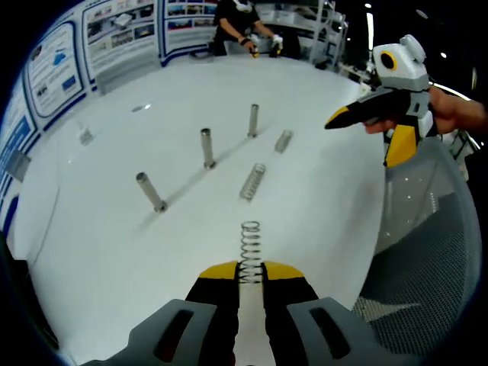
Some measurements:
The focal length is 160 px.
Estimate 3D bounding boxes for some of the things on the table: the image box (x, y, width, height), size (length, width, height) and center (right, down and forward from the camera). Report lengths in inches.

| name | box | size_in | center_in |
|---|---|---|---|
| metal bolt | [136, 172, 32, 40] | [0.6, 0.4, 2.3] | [-3.8, 0.5, 6.0] |

